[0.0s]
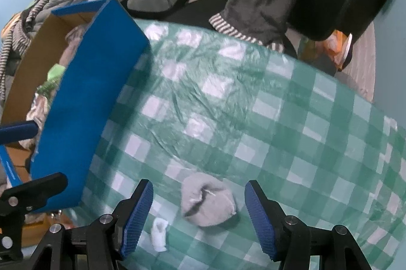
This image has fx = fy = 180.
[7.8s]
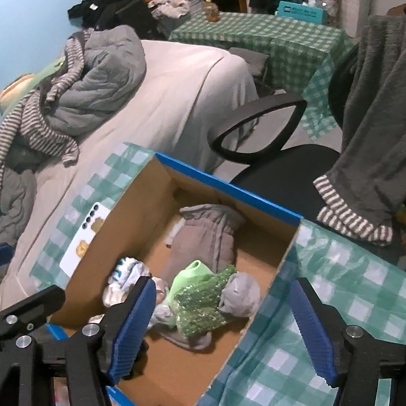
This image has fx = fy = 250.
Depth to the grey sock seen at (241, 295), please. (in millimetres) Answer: Roughly 281 millimeters
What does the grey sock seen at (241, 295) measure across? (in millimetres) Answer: Roughly 47 millimeters
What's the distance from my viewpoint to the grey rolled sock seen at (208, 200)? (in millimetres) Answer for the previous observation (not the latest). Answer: Roughly 175 millimeters
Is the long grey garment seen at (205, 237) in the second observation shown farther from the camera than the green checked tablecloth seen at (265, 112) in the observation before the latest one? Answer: Yes
